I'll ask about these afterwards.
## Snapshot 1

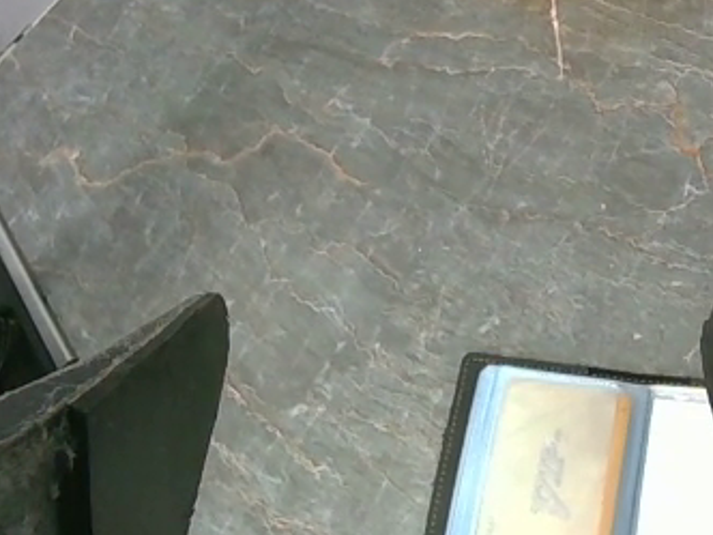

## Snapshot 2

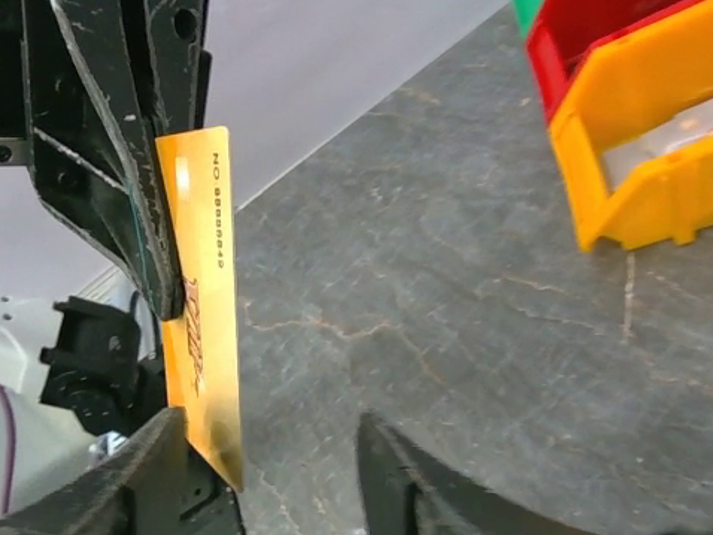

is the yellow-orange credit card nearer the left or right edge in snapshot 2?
left
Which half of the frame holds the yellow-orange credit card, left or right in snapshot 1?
right
